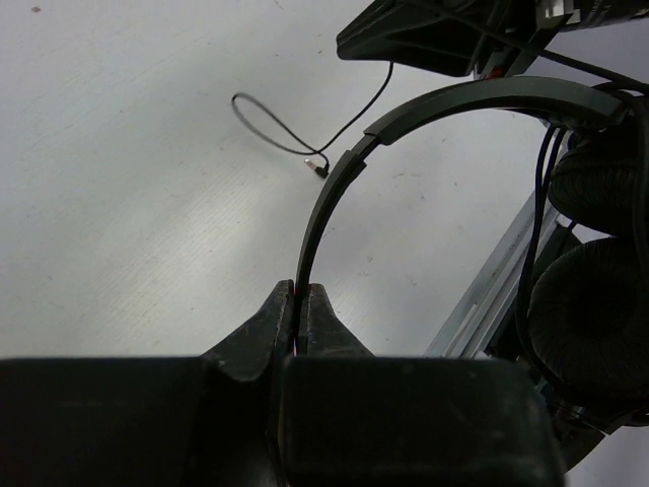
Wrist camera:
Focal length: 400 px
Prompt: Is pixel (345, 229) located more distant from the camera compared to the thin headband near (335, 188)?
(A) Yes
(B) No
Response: A

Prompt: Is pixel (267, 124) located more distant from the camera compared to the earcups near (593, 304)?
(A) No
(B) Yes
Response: B

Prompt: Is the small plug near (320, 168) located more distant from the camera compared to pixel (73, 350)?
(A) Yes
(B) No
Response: A

